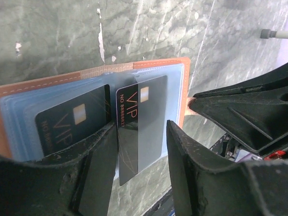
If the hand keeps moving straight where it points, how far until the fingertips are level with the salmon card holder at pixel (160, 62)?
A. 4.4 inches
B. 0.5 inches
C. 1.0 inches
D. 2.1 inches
D
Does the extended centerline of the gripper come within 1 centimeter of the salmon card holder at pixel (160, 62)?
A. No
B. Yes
A
